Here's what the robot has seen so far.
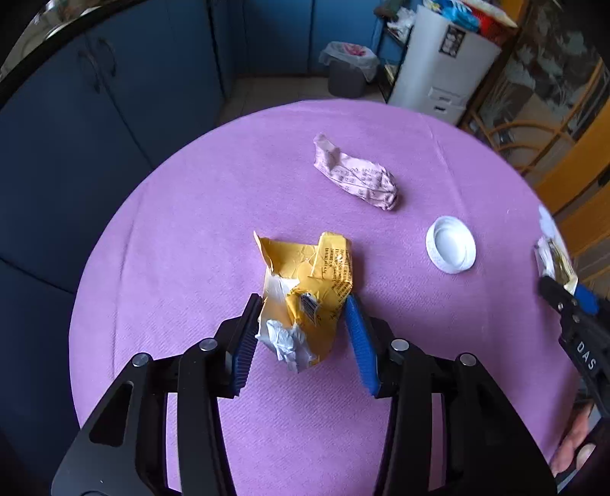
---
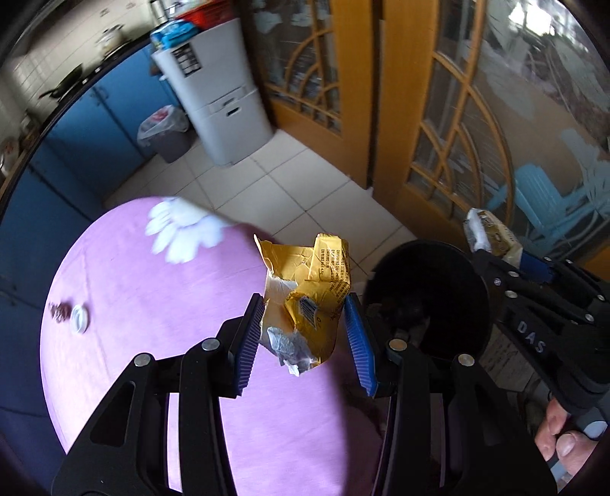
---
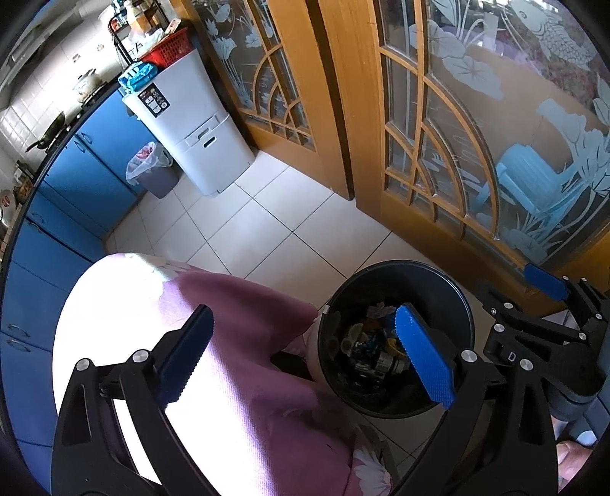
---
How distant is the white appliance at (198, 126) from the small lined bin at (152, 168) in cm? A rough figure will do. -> 50 cm
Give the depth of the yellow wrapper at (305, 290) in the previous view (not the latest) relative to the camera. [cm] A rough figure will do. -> 11 cm
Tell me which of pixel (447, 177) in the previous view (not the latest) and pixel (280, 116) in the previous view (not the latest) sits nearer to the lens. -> pixel (447, 177) in the previous view (not the latest)
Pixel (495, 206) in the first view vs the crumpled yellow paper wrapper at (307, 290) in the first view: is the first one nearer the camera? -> no
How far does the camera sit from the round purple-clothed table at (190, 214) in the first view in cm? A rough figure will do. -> 15 cm
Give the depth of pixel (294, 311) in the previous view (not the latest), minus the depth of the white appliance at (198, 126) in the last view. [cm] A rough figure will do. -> -75 cm
